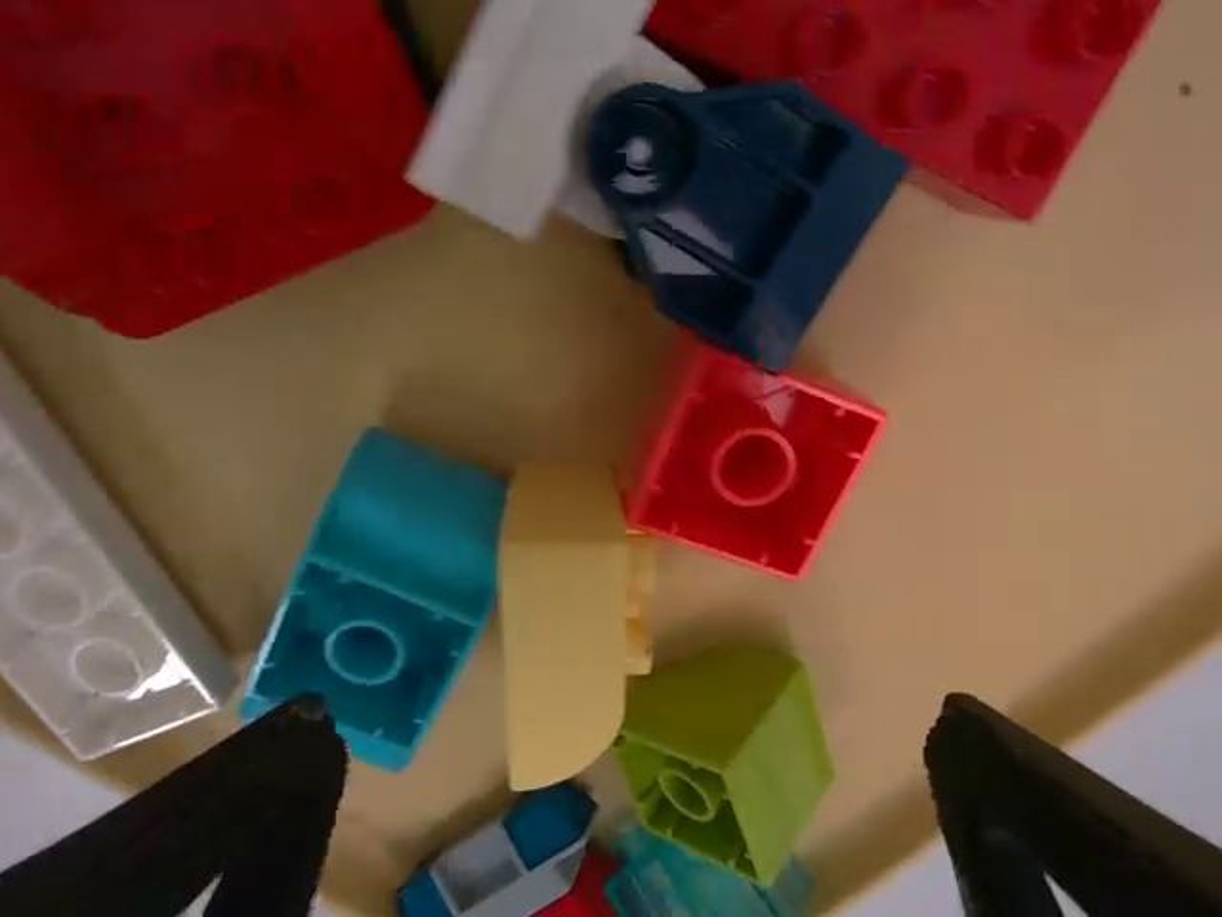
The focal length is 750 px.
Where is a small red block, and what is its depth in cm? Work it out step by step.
Position in the image: (757, 470)
Edge pixels: (656, 430), (847, 494)
Apparent size = √((847 - 656)² + (494 - 430)²) = 201 px
Real size ≈ 3.3 cm
Depth = focal length · real size / apparent size = 750 · 3.3 / 201 = 12.3 cm
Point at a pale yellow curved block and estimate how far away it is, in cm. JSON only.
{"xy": [562, 621], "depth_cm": 11.7}
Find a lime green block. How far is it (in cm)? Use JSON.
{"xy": [737, 747], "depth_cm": 13.6}
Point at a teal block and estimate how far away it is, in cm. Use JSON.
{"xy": [375, 600], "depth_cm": 13.0}
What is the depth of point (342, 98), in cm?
9.2
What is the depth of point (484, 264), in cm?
12.6
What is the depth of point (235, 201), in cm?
9.7
